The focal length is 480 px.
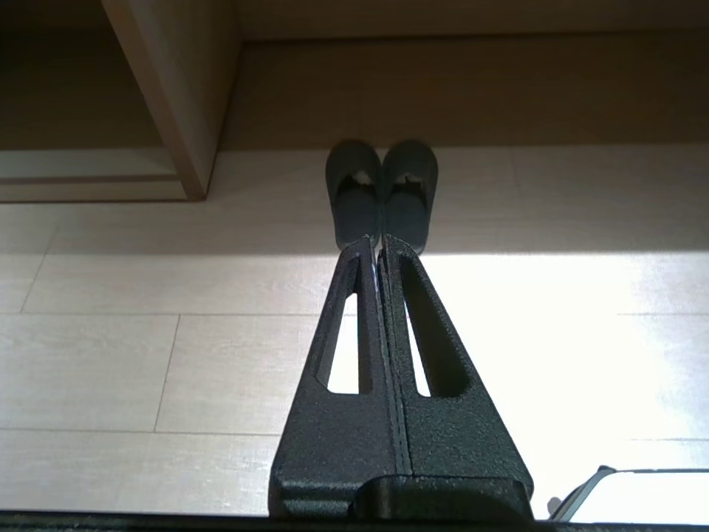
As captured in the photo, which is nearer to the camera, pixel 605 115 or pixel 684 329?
pixel 684 329

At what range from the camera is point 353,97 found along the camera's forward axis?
3.544 ft

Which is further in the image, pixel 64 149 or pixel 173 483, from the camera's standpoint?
pixel 64 149

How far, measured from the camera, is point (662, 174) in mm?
938

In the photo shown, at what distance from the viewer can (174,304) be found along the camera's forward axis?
2.656ft

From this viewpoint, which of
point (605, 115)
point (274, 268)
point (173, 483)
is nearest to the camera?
point (173, 483)

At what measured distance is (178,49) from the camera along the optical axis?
2.534 feet

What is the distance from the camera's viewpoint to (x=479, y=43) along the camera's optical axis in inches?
46.12

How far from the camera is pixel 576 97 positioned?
1.06 m

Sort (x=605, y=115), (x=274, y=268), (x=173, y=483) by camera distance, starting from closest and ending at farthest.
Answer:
1. (x=173, y=483)
2. (x=274, y=268)
3. (x=605, y=115)

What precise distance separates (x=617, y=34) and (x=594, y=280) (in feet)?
2.36

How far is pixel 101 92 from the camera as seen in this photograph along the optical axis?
1009mm

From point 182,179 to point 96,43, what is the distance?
519mm

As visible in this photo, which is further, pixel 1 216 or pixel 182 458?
pixel 1 216

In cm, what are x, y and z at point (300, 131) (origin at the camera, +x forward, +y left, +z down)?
(102.3, 11.3, -28.6)

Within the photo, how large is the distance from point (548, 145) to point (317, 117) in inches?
18.99

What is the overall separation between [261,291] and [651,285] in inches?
25.57

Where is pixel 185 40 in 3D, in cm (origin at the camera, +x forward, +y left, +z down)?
(80.2, 28.5, -38.2)

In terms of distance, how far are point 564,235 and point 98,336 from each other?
2.694 ft

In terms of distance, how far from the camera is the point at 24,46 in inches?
43.37

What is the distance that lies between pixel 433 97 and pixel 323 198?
1.204 ft

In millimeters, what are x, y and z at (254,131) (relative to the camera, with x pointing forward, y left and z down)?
(1029, 214, -291)

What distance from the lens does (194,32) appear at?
843 millimetres
